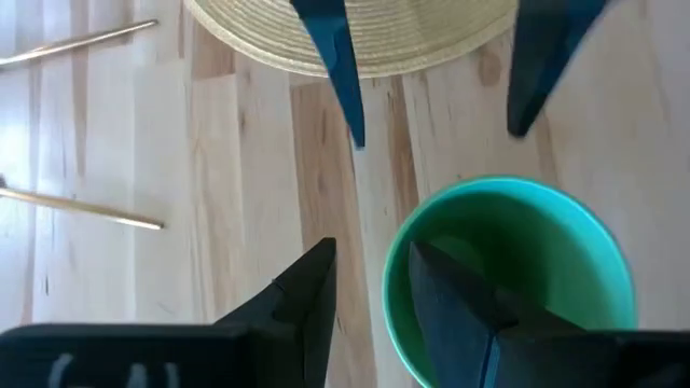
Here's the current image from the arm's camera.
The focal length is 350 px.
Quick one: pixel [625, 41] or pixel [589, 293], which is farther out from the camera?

pixel [625, 41]

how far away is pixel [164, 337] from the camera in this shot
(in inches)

1.3

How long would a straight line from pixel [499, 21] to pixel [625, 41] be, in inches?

3.5

